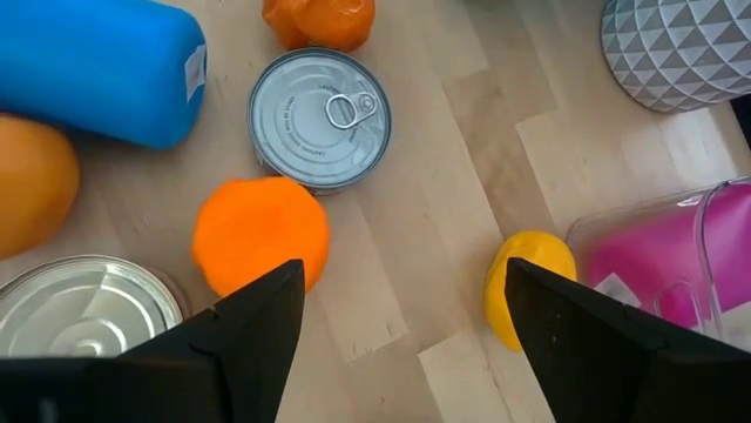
[request] With pixel x growing to the right, is the gripper's x-coordinate larger or smaller than the blue bottle at pixel (102, 58)'s in the camera image?
[reply] larger
[request] With pixel x growing to the right, is the blue bottle at pixel (102, 58)'s x-coordinate larger or smaller than the gripper's in the camera image?
[reply] smaller
[request] After applying np.flipud to the image, which would appear lower, the yellow fruit at pixel (38, 156) or the blue bottle at pixel (102, 58)?
[reply] the blue bottle
[request] Where should a robot be, left or right of the yellow fruit at pixel (38, 156), to pull it away from the side edge of the picture it's nearest?
[reply] right
